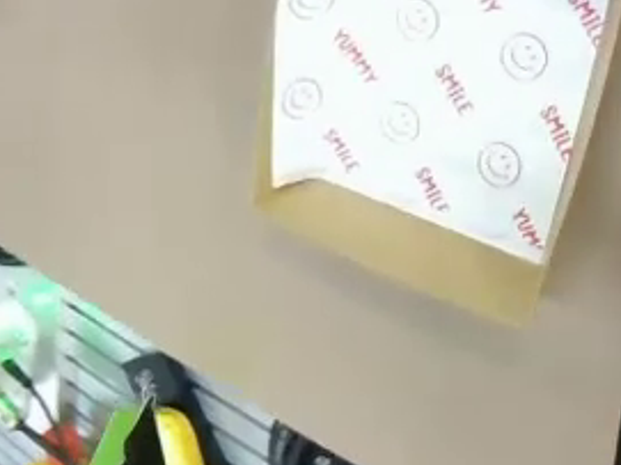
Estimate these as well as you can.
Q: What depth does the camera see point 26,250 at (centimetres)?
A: 51.6 cm
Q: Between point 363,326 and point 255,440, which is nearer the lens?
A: point 363,326
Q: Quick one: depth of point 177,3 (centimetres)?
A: 38.5 cm
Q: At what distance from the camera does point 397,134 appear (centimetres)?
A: 33.3 cm
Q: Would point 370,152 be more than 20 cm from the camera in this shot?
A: yes
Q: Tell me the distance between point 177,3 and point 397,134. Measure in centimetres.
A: 13.2 cm
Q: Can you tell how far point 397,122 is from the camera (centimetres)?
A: 33.2 cm
